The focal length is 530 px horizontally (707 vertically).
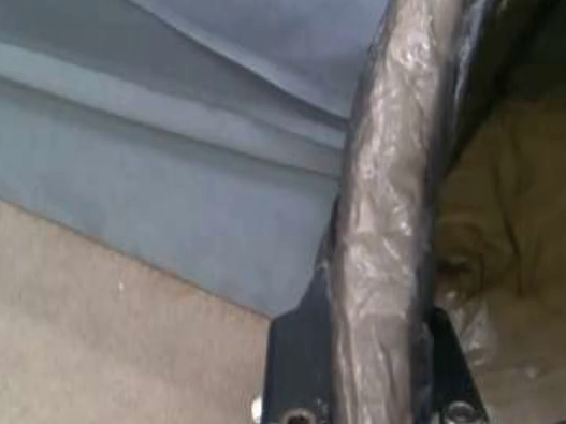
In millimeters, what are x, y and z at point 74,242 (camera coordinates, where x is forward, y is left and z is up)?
(728, 282, -32)

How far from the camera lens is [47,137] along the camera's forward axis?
2.138ft

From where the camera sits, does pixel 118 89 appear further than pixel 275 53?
Yes

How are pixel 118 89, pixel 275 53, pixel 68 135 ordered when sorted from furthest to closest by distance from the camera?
1. pixel 68 135
2. pixel 118 89
3. pixel 275 53

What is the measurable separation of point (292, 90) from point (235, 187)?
0.456ft

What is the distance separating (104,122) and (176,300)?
0.177 m

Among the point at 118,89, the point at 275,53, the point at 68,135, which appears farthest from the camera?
the point at 68,135

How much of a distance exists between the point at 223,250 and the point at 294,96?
0.212m

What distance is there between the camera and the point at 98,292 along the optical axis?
665mm

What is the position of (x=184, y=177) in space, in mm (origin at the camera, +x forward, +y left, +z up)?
(561, 102, 25)

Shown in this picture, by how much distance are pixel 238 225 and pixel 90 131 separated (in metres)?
0.188

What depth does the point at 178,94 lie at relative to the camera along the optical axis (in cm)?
48.6

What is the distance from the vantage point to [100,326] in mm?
632

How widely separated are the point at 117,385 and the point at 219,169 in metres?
0.218

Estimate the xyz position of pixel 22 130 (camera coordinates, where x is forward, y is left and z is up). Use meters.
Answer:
(0.672, 0.321, 0.074)

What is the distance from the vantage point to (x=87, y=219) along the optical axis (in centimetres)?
70.2

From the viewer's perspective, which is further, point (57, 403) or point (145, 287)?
point (145, 287)

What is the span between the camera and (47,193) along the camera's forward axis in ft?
2.362

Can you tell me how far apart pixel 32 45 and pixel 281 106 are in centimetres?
29.0

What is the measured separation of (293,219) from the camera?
511 millimetres

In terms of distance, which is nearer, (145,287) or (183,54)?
(183,54)

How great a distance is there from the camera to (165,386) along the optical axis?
0.574m

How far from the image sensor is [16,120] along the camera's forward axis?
665mm
